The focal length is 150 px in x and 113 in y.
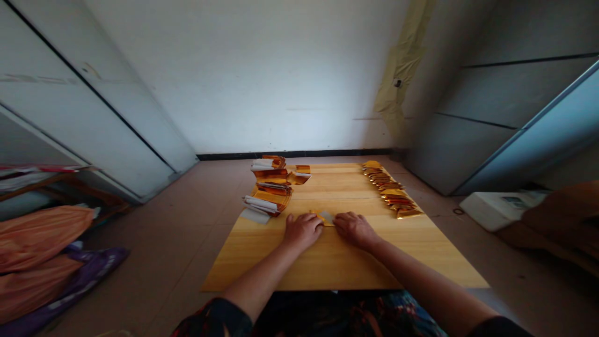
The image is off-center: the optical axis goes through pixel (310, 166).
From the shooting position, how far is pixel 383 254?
0.31m

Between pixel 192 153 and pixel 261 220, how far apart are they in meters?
1.81

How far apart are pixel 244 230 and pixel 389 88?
1683 millimetres

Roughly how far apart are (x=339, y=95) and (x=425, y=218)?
54.32 inches

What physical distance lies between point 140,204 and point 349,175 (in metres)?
1.76

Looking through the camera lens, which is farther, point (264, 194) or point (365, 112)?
point (365, 112)

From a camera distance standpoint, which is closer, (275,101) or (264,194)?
(264,194)

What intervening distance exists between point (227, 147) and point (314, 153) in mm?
1049

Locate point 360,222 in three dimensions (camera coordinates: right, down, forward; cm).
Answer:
(13.1, 19.6, 38.8)

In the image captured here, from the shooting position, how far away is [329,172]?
2.366ft

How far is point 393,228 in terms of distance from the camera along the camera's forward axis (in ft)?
1.38

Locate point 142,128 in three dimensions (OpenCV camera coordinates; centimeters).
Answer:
(-137.0, -40.9, 119.4)

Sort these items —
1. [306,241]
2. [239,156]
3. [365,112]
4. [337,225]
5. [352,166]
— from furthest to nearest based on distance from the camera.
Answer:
[239,156] > [365,112] > [352,166] > [337,225] > [306,241]

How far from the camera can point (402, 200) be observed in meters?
0.52

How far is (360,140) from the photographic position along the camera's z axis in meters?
1.80

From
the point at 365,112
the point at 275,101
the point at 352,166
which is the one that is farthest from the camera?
the point at 365,112

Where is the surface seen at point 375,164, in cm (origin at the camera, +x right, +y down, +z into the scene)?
(32.2, -1.3, 73.8)

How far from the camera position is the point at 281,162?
27.75 inches

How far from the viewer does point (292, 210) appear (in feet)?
1.62

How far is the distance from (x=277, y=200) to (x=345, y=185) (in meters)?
0.28

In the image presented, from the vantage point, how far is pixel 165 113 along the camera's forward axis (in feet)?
4.44

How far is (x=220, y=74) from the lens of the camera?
1.17m
